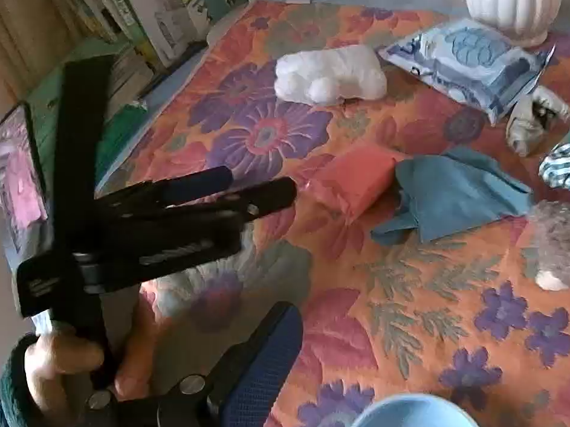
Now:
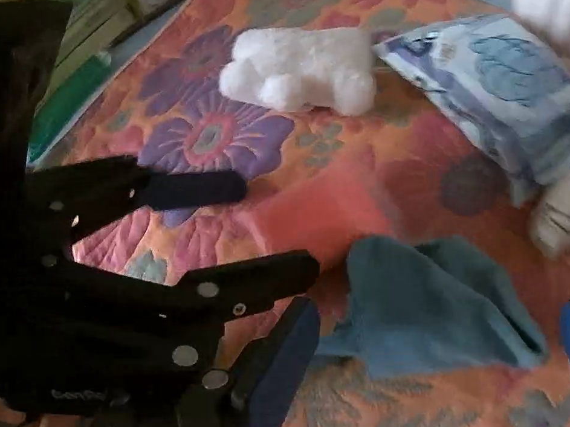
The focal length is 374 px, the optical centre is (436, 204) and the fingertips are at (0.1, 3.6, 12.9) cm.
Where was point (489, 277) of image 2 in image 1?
[488, 163]
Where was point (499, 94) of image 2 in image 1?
[470, 63]
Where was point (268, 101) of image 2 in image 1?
[316, 97]
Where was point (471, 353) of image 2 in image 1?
[485, 206]
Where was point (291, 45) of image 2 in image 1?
[324, 58]
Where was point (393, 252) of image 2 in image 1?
[424, 162]
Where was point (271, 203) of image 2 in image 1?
[329, 165]
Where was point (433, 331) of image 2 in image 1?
[459, 196]
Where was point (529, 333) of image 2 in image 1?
[518, 186]
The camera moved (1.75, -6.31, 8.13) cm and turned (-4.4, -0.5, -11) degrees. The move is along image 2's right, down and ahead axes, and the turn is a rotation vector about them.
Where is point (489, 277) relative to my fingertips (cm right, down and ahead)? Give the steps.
In image 1: (488, 163)
Lens distortion: small
With the camera's turn undone = (488, 163) rotated by (4.4, 0.5, 11) degrees = (502, 145)
Parallax in y = 145 - 277 = -132 px
Pixels from centre = 145 - 204 = -59 px
Depth = (focal length * move down - pixels from centre * move ahead) / parallax = (374 * (-6.31) - (-59) * 8.13) / (-132) = (-2359.94 - (-479.67)) / (-132) = -1880.27 / (-132) = 14.2 cm
Right of the camera = (x - centre x) * depth / focal length = (489 - 436) * 14.2 / 374 = 2.0 cm
Down from the camera = (y - centre y) * depth / focal length = (277 - 204) * 14.2 / 374 = 2.8 cm
Offset = (right, down, depth) - fingertips = (2.0, 2.8, 14.2) - (0.1, 3.6, 12.9) = (1.9, -0.8, 1.3) cm
Between the fingers? maybe
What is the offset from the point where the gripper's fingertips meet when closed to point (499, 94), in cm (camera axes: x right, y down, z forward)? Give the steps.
In image 1: (470, 63)
Lens distortion: too large to triangulate
Depth by eye ~ 16.5 cm
Right of the camera ~ 2.9 cm
Down from the camera ~ -5.0 cm
Offset = (right, down, depth) - fingertips = (2.9, -5.0, 16.5) - (0.1, 3.6, 12.9) = (2.8, -8.6, 3.6) cm
Between the fingers? no
